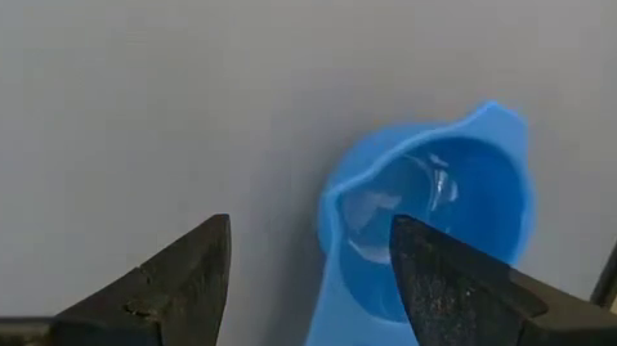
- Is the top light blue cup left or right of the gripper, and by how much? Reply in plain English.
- Should be 4.6 cm to the right.
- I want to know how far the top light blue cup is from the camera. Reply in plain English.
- 14.3 cm from the camera.
